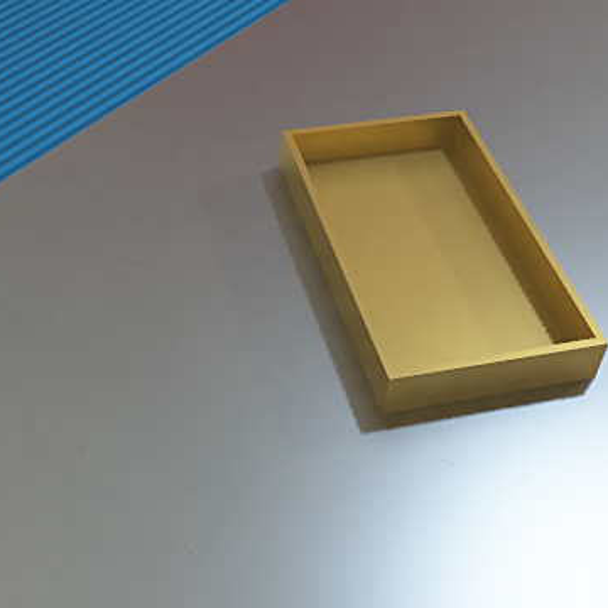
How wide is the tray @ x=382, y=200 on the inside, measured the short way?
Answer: 8.5 cm
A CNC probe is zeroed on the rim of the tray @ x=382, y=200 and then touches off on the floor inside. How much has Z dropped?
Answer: 1.7 cm
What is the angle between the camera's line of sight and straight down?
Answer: 44°
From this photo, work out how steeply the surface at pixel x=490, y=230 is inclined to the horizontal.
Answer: 0°
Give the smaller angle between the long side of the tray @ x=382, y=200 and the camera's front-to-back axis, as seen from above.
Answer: 20°
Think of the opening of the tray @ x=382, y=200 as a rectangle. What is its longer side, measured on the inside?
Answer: 15.0 cm
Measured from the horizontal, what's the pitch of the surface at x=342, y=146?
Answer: 90°
